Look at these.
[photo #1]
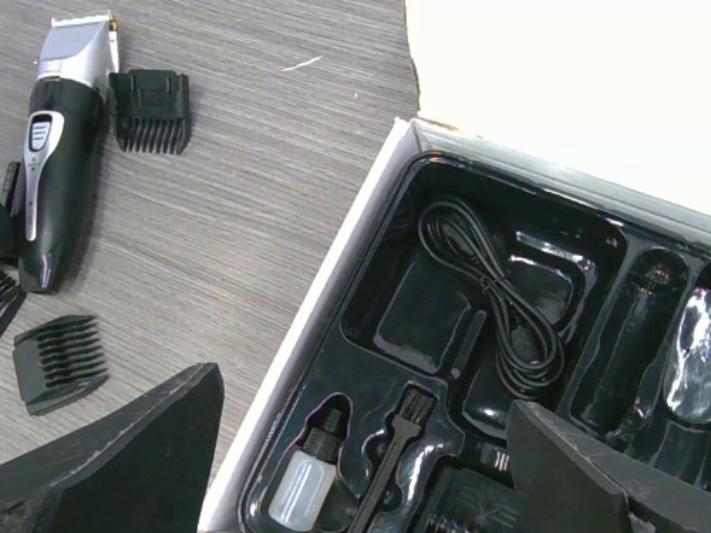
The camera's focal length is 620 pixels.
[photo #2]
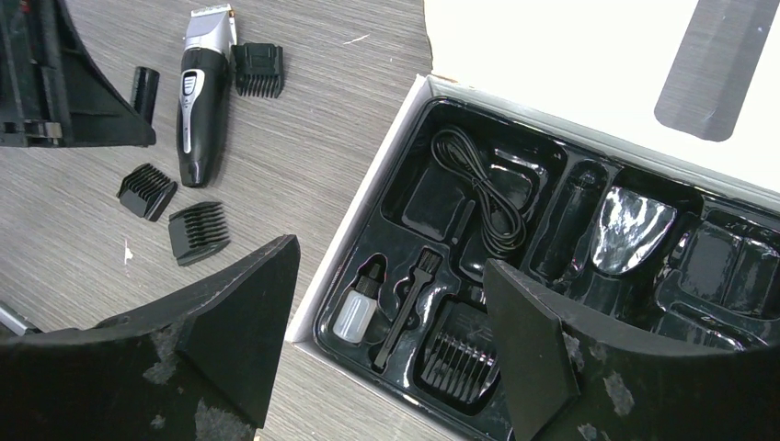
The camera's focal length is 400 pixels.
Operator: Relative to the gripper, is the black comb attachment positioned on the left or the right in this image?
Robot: Left.
